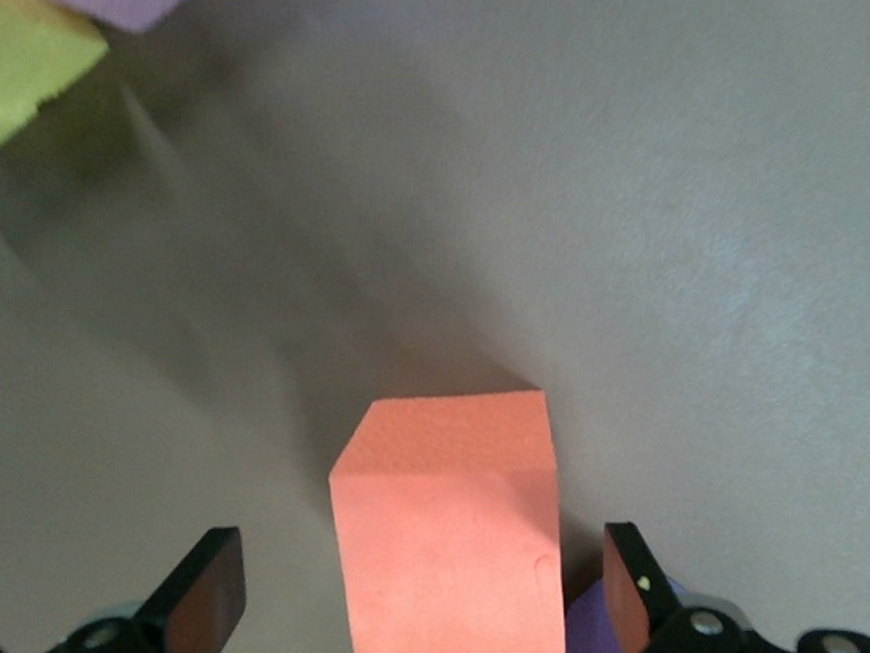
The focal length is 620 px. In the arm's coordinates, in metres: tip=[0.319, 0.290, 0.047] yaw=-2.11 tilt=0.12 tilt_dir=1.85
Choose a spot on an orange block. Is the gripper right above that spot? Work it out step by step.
Orange block: at (442, 480)
Spot straight below the gripper: (425, 533)
Error right in the picture ≈ 0.005 m
Error up in the picture ≈ 0.018 m
Picture right, in the arm's axes = (cos(yaw), sin(yaw)) = (cos(-2.11), sin(-2.11)) = (-0.513, -0.858)
Picture up, in the arm's axes = (-sin(yaw), cos(yaw)) = (0.858, -0.513)
Move = error right * picture right + error up * picture up = 0.005 * (-0.513, -0.858) + 0.018 * (0.858, -0.513) = (0.013, -0.014) m
Goal = tip + move = (0.319, 0.290) + (0.013, -0.014) = (0.332, 0.276) m
Distance to move = sqrt(0.013^2 + (-0.014)^2) = 0.019 m
Lined up (within 0.02 m)? 0.019 < 0.02, so yes
